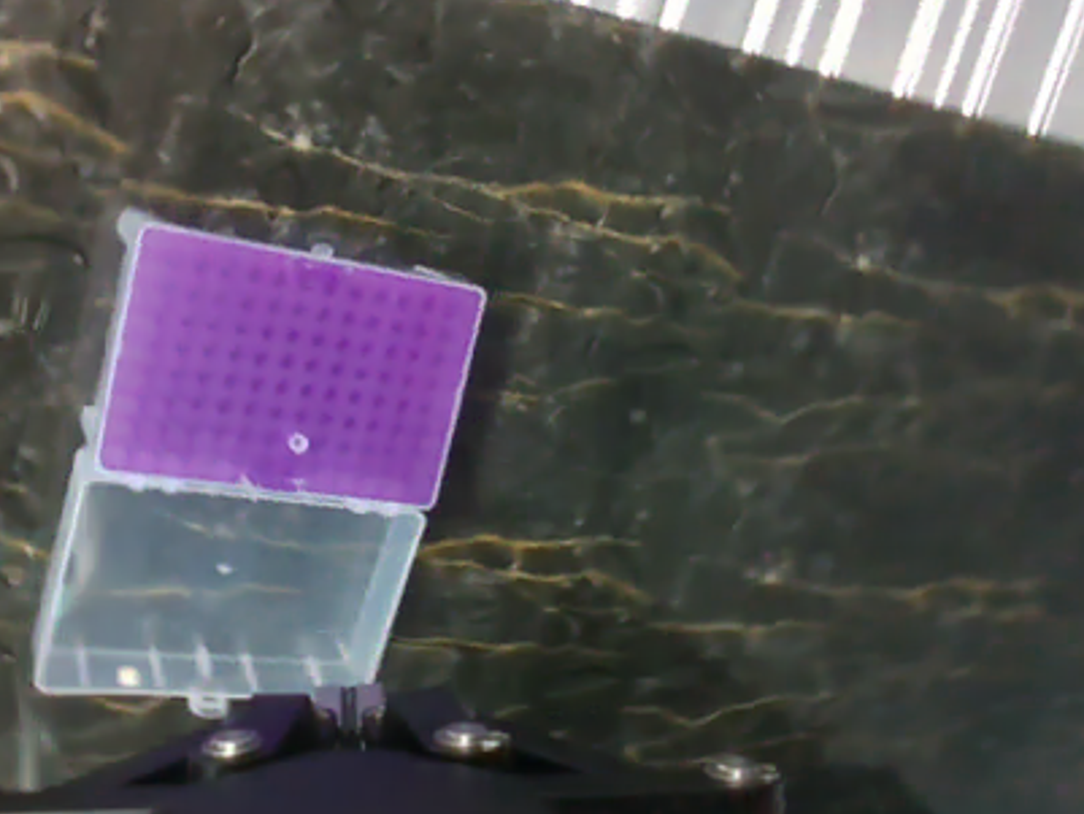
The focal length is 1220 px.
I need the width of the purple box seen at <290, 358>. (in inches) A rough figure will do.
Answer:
roughly 3in
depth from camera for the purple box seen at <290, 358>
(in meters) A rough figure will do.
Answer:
0.40m, roughly.
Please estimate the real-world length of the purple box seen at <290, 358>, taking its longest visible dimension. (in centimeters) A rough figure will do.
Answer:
I'd say 12cm.
